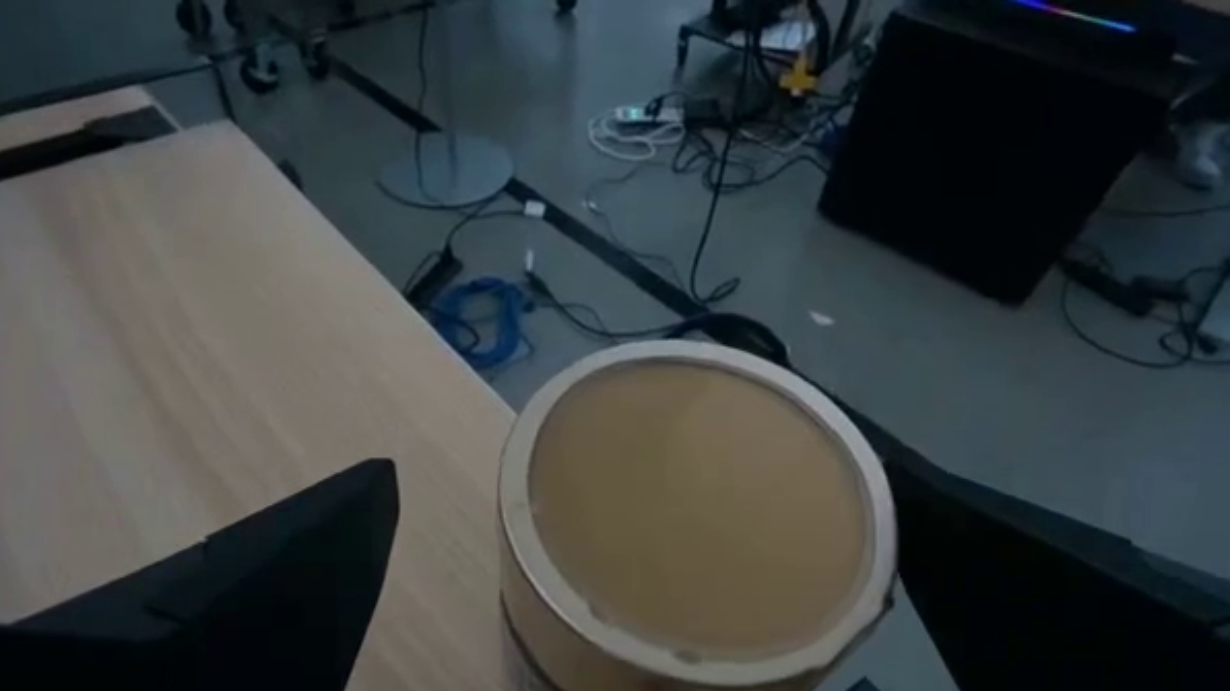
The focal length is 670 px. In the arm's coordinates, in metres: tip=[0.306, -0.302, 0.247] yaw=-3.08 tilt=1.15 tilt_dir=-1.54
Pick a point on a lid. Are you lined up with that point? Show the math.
Lid: at (700, 522)
Going straight down, the gripper lands at: (641, 488)
Offset right in the picture: about 0.007 m
Offset up in the picture: about -0.010 m
Picture right, in the arm's axes = (cos(yaw), sin(yaw)) = (cos(-3.08), sin(-3.08)) = (-0.998, -0.062)
Picture up, in the arm's axes = (-sin(yaw), cos(yaw)) = (0.062, -0.998)
Move = offset right * picture right + offset up * picture up = 0.007 * (-0.998, -0.062) + (-0.010) * (0.062, -0.998) = (-0.008, 0.010) m
Target = tip + move = (0.306, -0.302) + (-0.008, 0.010) = (0.298, -0.292) m
Length of the move = sqrt((-0.008)^2 + 0.010^2) = 0.013 m
Lined up (within 0.02 m)? 0.013 < 0.02, so yes
